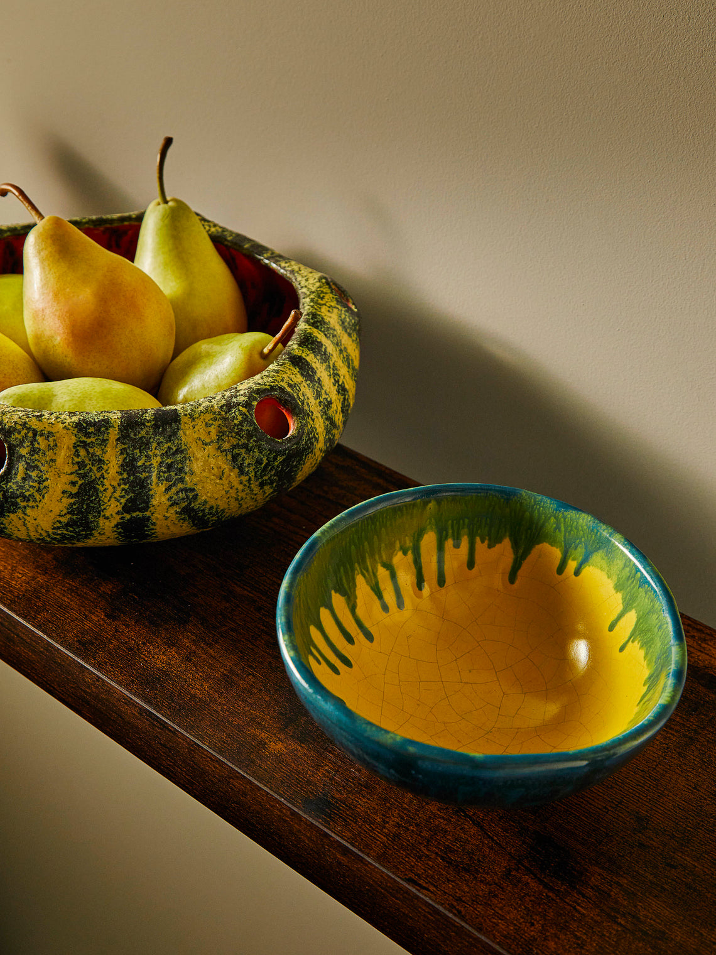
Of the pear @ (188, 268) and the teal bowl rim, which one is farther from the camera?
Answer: pear
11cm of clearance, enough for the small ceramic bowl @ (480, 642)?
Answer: no
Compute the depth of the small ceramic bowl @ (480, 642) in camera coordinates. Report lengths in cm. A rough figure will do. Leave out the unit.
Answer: 52
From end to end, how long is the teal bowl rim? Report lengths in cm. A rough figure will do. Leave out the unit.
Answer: 16
